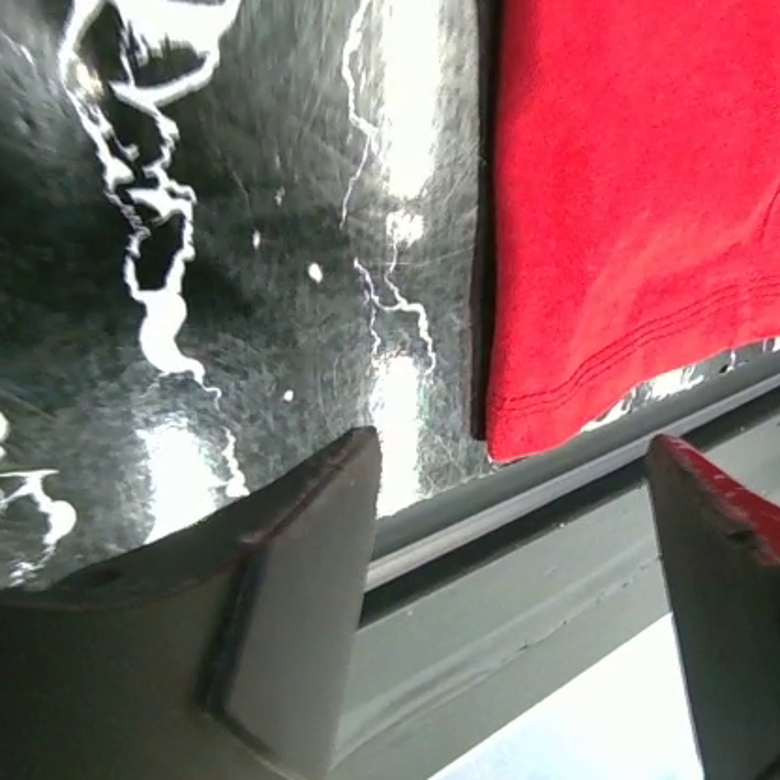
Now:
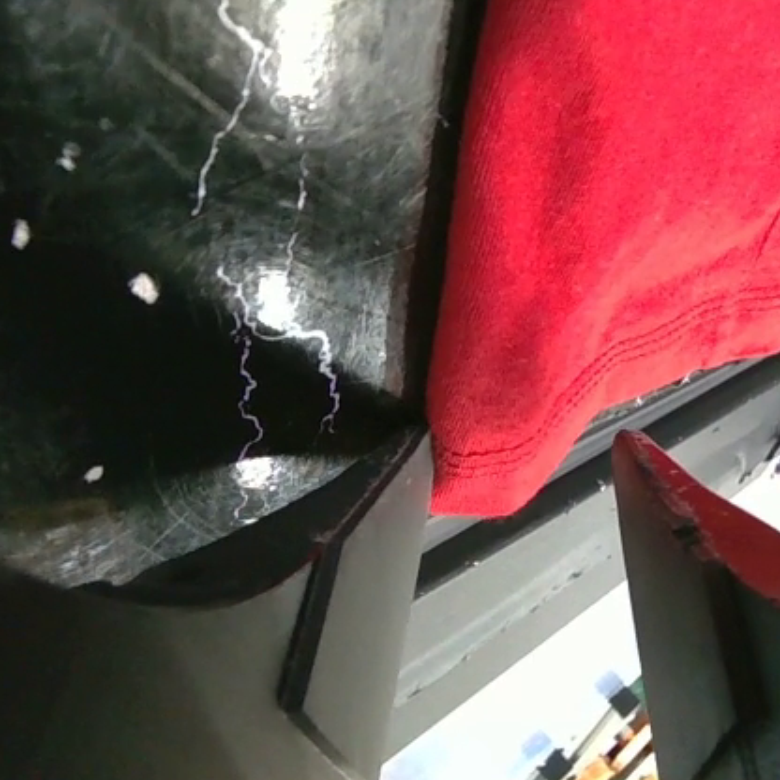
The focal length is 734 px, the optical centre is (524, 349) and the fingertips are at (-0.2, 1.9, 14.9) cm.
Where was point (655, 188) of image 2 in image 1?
[638, 193]
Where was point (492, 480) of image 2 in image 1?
[539, 417]
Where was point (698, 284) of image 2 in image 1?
[710, 274]
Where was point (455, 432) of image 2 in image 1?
[512, 380]
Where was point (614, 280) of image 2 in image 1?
[624, 266]
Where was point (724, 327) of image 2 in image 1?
[743, 311]
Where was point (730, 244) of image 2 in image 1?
[730, 240]
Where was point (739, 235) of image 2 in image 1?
[735, 231]
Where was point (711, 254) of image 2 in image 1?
[715, 248]
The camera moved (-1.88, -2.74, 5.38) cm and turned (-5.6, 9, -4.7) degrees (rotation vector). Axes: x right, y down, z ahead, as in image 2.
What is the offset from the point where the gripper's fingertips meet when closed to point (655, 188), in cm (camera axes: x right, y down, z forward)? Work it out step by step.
Same point in image 1: (638, 193)
Lens distortion: small
Without the rotation = (638, 193) rotated by (5.6, -9, 4.7) degrees = (539, 124)
Parallax in x = 539 - 655 = -116 px
Pixels from centre = 539 - 524 = 15 px
Depth = (focal length * move right - pixels from centre * move ahead) / parallax = (734 * (-1.88) - 15 * 5.38) / (-116) = (-1379.92 - 80.7) / (-116) = -1460.62 / (-116) = 12.6 cm
Right of the camera = (x - centre x) * depth / focal length = (655 - 524) * 12.6 / 734 = 2.2 cm
Down from the camera = (y - centre y) * depth / focal length = (188 - 349) * 12.6 / 734 = -2.8 cm
From the fingertips = (right, down, depth) - fingertips = (2.2, -2.8, 12.6) - (-0.2, 1.9, 14.9) = (2.4, -4.7, -2.3) cm
If I closed now, would that point be between the fingertips? no
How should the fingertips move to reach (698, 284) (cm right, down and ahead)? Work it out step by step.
Same point in image 1: (710, 274)
Lens distortion: small
Without the rotation = (710, 274) rotated by (5.6, -9, 4.7) degrees = (601, 214)
Parallax in x = 601 - 698 = -97 px
Pixels from centre = 601 - 524 = 77 px
Depth = (focal length * move right - pixels from centre * move ahead) / parallax = (734 * (-1.88) - 77 * 5.38) / (-97) = (-1379.92 - 414.26) / (-97) = -1794.18 / (-97) = 18.5 cm
Right of the camera = (x - centre x) * depth / focal length = (698 - 524) * 18.5 / 734 = 4.4 cm
Down from the camera = (y - centre y) * depth / focal length = (284 - 349) * 18.5 / 734 = -1.6 cm
From the fingertips = (right, down, depth) - fingertips = (4.4, -1.6, 18.5) - (-0.2, 1.9, 14.9) = (4.6, -3.5, 3.6) cm
If I closed now, would that point be between the fingertips? no
